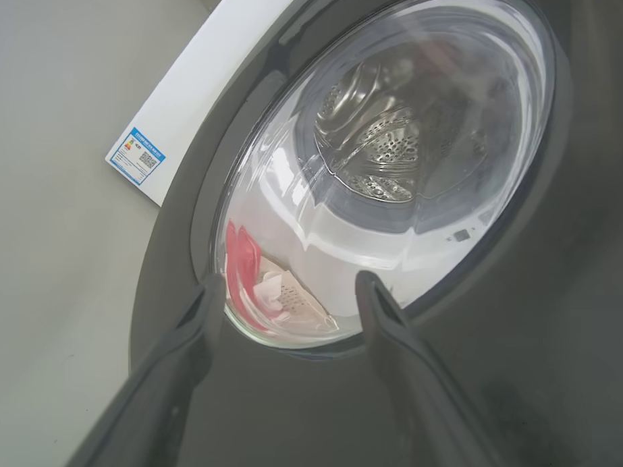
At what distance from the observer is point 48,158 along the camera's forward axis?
0.54 meters

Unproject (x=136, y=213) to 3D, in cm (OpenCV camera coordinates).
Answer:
(-36.1, -4.2, 65.0)

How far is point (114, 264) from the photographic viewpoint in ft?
1.90

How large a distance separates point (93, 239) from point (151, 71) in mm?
482

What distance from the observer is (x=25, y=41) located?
55.9 centimetres

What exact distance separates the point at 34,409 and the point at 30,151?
413 millimetres

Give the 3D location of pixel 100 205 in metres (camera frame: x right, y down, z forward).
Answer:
(-0.399, -0.054, 0.590)

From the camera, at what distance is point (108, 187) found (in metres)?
0.61

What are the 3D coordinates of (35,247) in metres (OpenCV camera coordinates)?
(-0.439, 0.021, 0.480)

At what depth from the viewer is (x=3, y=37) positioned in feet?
1.73

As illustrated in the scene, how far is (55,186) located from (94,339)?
273 mm

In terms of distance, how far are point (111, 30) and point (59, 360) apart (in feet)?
2.41

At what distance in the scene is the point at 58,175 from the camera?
54.3 centimetres

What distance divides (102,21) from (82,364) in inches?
29.54

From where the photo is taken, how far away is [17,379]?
15.97 inches

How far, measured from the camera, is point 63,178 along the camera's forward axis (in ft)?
1.80

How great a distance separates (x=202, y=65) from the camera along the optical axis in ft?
1.54

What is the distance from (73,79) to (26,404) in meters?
0.59
